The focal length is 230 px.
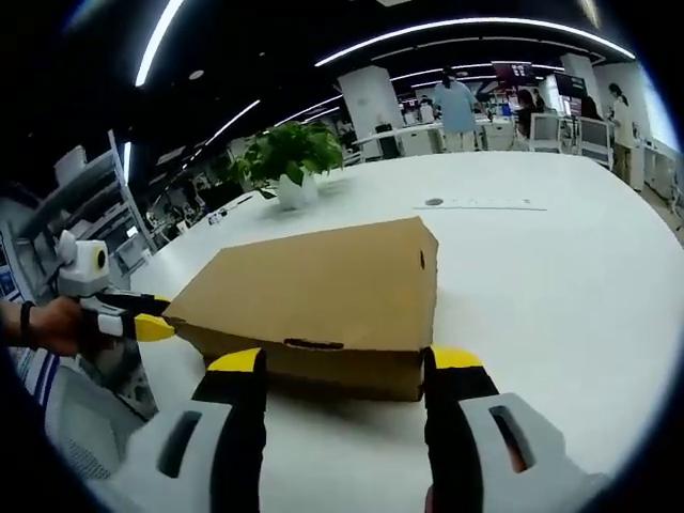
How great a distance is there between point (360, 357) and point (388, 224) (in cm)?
13.5

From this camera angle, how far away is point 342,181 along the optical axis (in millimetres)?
871

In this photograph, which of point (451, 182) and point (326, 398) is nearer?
point (326, 398)

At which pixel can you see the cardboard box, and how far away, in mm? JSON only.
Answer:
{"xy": [321, 289], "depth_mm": 163}

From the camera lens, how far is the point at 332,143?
65.6cm

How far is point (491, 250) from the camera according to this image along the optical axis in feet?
0.892

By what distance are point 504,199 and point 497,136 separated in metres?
2.600

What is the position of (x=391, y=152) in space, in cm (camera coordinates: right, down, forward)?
(95.4, -197.2, 406.2)

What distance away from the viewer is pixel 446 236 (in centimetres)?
33.6

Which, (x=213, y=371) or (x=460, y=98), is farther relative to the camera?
(x=460, y=98)

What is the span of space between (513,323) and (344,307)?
0.177 meters

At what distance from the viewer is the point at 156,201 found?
436.6cm

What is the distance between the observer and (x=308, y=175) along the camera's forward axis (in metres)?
0.705

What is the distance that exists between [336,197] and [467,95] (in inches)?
92.21

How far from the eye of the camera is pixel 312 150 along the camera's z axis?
628 millimetres

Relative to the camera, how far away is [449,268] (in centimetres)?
27.3

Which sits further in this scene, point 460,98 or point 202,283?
point 460,98

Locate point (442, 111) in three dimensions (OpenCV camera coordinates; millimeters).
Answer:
(1140, -1609, 2026)
